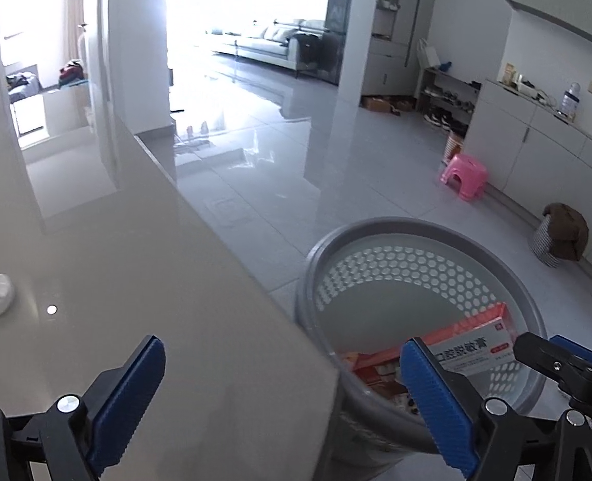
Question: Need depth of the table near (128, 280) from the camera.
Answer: around 221 mm

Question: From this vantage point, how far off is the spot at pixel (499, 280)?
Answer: around 321 mm

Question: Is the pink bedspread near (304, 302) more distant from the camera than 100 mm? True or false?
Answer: I can't spot any pink bedspread.

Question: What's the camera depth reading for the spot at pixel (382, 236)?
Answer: around 365 mm

